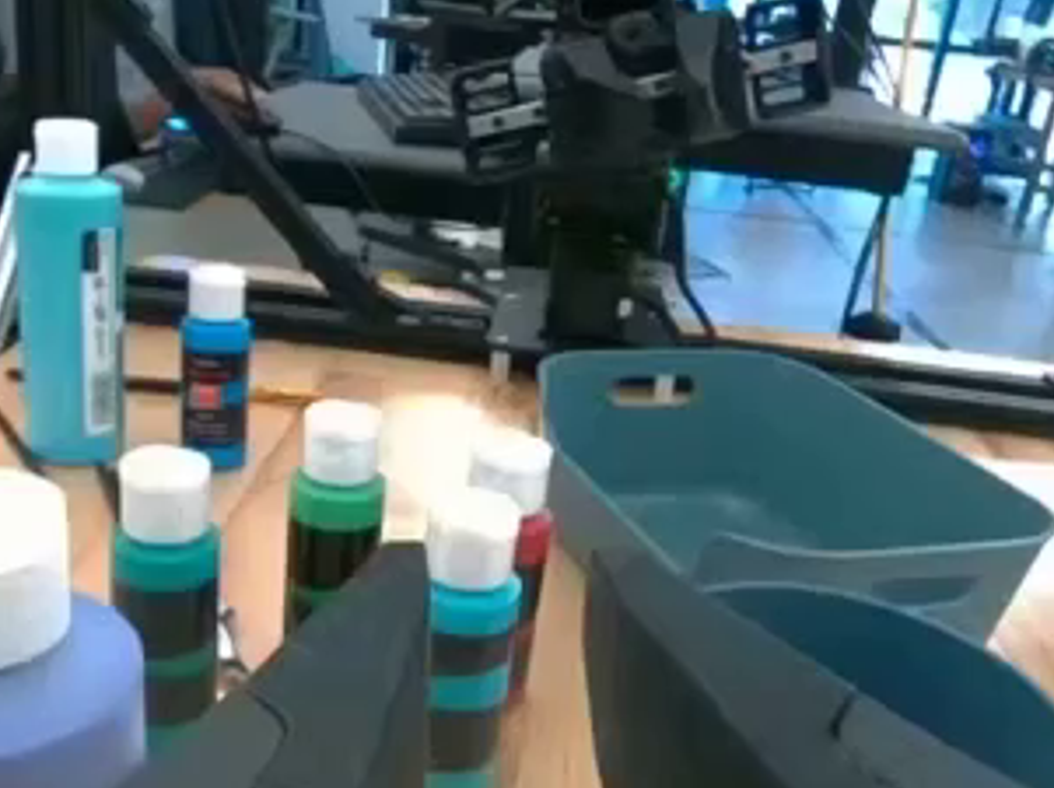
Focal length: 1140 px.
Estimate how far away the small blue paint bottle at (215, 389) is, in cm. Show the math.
Physical size ~ 10.0 cm
Opposite edges: (215, 264), (215, 467)
Size in the image = 467 - 264 = 203 px
Distance = focal length * physical size / size in the image = 1140 * 10.0 / 203 = 56.2 cm
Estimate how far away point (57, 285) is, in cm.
51.3
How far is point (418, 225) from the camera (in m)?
1.143
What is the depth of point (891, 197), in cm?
109.4
